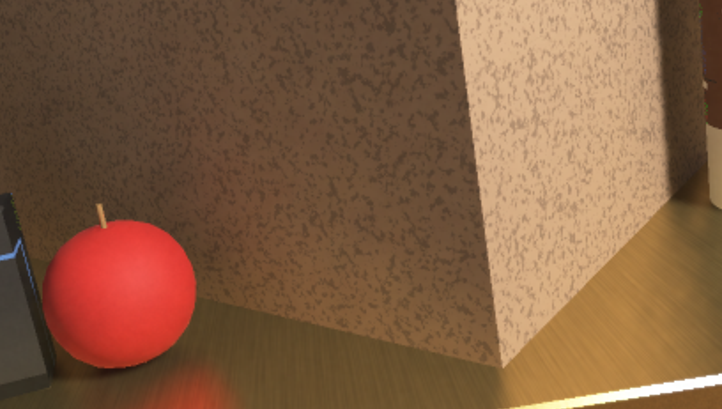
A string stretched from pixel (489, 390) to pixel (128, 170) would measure 21 centimeters.
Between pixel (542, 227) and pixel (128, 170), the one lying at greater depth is pixel (128, 170).
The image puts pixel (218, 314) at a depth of 37 centimeters.
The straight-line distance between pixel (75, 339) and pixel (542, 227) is 19 centimeters.
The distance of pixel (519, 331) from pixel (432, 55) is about 11 centimeters.
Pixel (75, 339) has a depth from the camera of 31 centimeters.
